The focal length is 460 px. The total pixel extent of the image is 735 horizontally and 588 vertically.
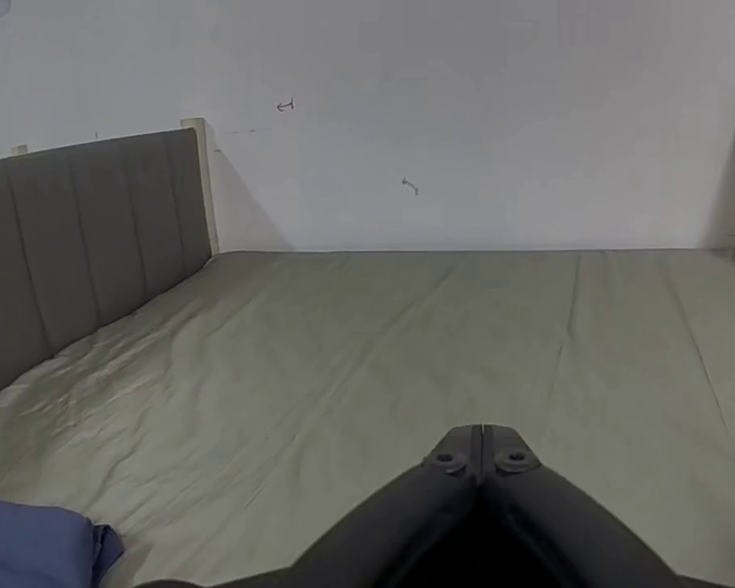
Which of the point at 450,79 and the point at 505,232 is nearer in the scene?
the point at 450,79

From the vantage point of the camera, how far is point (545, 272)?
0.94 metres

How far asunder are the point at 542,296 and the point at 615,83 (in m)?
0.59

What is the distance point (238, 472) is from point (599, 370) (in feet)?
1.56

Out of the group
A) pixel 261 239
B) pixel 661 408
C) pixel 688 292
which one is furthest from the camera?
pixel 261 239

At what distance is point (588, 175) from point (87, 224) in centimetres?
114.3

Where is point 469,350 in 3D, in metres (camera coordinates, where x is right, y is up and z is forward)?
(0.151, -0.087, 0.681)

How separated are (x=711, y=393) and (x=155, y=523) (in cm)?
66.1

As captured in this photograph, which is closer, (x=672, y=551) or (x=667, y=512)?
(x=672, y=551)

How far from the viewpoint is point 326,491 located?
445 mm

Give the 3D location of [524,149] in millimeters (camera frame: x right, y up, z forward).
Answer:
(378, 355, 1041)

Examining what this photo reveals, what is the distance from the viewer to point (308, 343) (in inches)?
29.64

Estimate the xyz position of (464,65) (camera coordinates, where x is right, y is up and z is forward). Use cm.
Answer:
(21.6, 55.1, 99.9)

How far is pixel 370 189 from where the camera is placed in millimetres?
1175

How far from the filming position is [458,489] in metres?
0.09

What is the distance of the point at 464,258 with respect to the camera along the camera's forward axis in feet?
3.56

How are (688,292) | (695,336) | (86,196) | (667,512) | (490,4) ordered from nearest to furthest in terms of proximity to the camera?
1. (667,512)
2. (695,336)
3. (688,292)
4. (86,196)
5. (490,4)

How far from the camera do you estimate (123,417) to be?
0.58 m

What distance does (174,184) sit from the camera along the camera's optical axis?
3.612 feet

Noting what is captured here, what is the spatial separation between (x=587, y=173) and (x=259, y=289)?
0.83 metres

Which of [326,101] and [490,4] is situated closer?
[490,4]

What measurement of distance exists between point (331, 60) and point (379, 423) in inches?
36.03

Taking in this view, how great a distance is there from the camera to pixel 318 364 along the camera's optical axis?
2.248 ft
